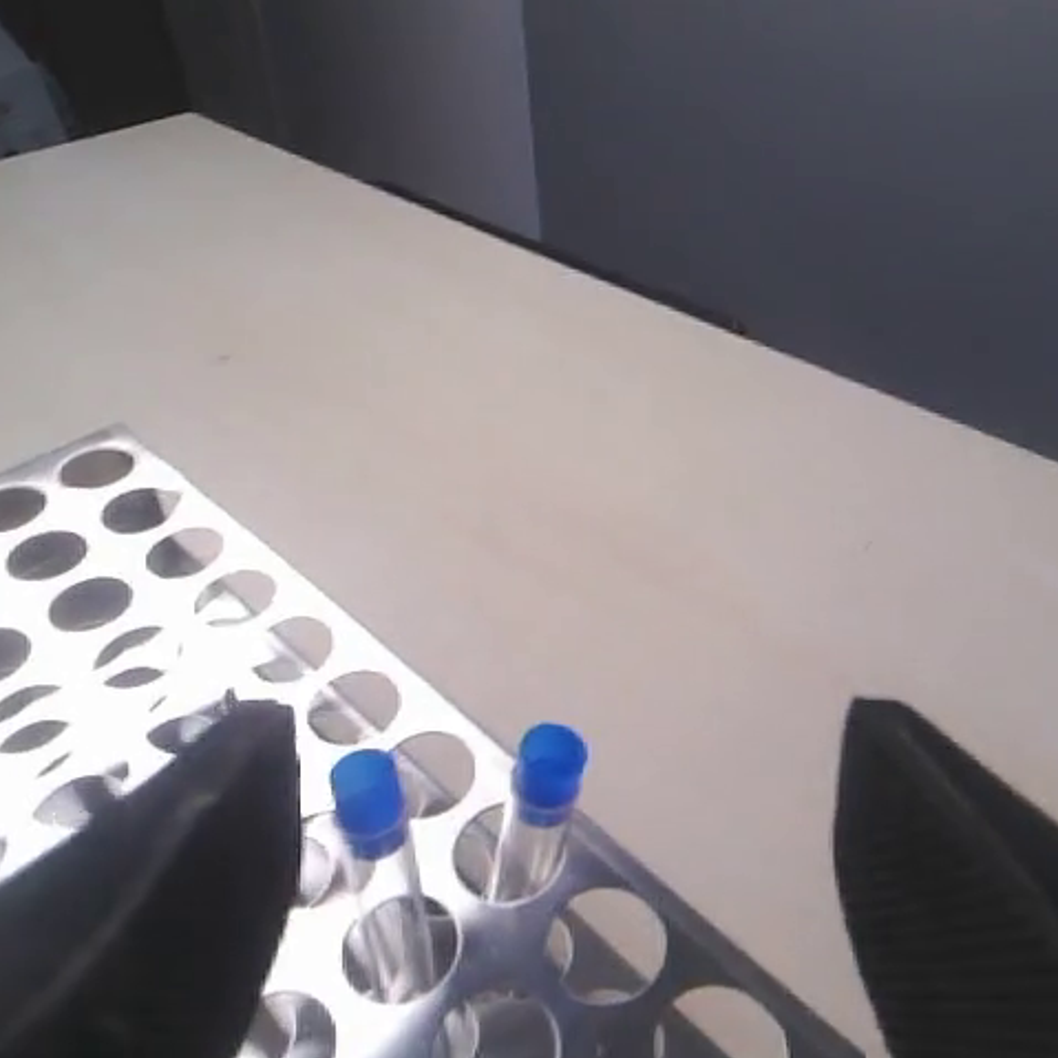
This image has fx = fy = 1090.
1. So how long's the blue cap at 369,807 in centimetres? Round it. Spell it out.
Two centimetres
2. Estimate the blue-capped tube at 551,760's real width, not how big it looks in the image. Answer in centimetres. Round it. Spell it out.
One centimetre
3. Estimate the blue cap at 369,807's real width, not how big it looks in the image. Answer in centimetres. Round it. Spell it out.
One centimetre
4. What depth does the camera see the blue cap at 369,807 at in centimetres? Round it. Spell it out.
Eighteen centimetres
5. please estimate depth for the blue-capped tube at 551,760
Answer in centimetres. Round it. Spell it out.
Eighteen centimetres
